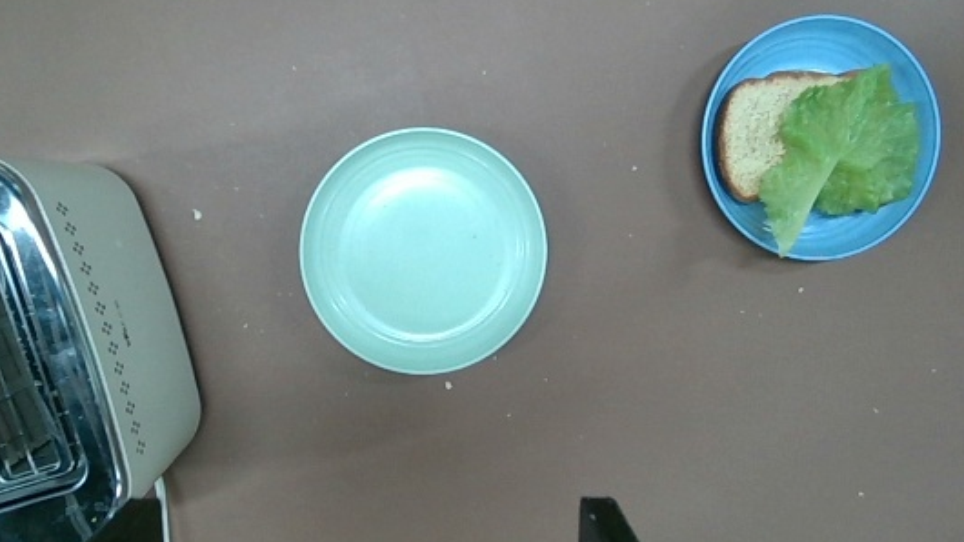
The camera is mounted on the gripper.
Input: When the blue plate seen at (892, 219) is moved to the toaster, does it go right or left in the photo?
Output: left
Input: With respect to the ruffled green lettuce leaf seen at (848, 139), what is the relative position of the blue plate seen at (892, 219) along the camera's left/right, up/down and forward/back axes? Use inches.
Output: 2.3 inches to the right / 2.4 inches down / 1.4 inches forward
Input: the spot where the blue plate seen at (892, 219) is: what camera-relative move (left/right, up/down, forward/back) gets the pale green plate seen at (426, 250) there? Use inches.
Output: 15.2 inches to the right / 1.0 inches up / 0.2 inches back
